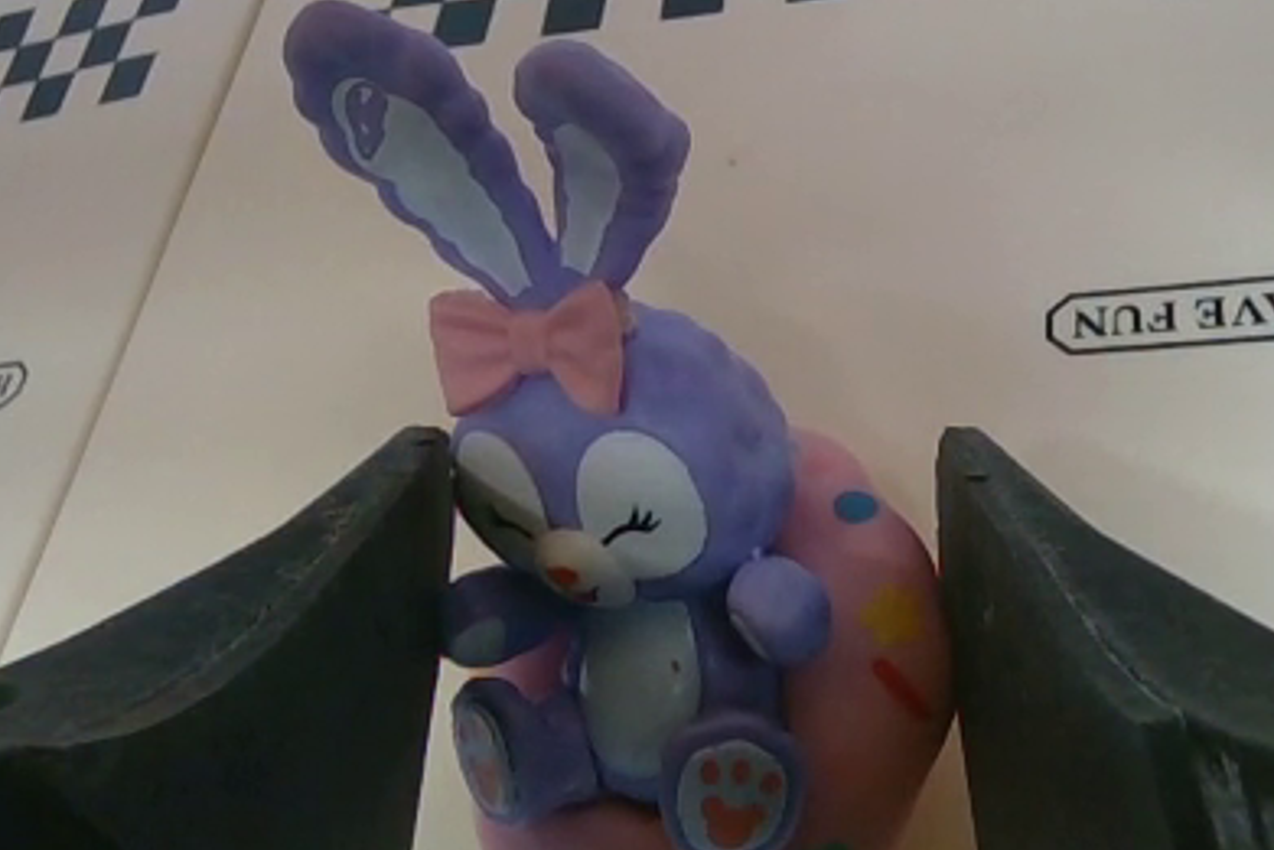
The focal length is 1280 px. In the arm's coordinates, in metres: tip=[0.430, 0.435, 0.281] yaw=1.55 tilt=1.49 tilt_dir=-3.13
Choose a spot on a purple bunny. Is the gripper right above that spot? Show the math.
Purple bunny: pixel (630, 519)
Spot straight below the gripper: (699, 465)
Gap right in the image ≈ 0.002 m
Gap up in the image ≈ -0.018 m
Image right, in the arm's axes = (cos(yaw), sin(yaw)) = (cos(1.55), sin(1.55)) = (0.021, 1.000)
Image up, in the arm's axes = (-sin(yaw), cos(yaw)) = (-1.000, 0.021)
Move = gap right × image right + gap up × image up = 0.002 × (0.021, 1.000) + (-0.018) × (-1.000, 0.021) = (0.018, 0.002) m
New position = tip + move = (0.430, 0.435) + (0.018, 0.002) = (0.448, 0.437) m
Length of the move = √(0.018² + 0.002²) = 0.018 m
Lined up (within 0.02 m)? 0.018 < 0.02, so yes
